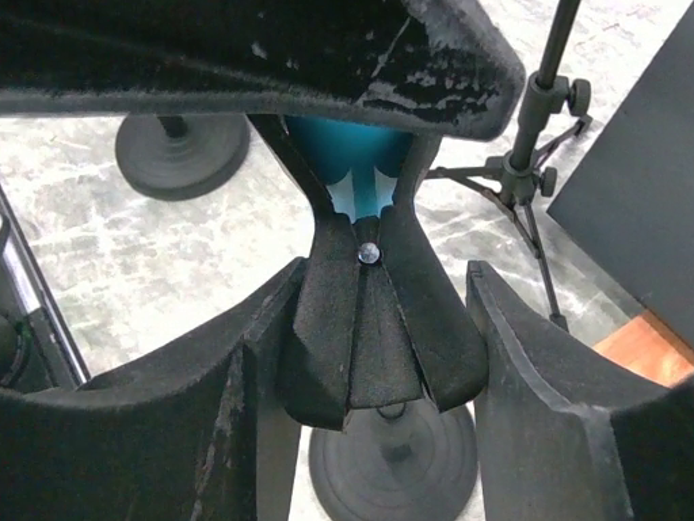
Would turning the camera right swing it toward or away from the wooden board at pixel 644,346?
Answer:
Toward.
Which side edge, right or left, would the wooden board at pixel 644,346 leave the frame through if it took the shortest horizontal path out?
Answer:
Right.
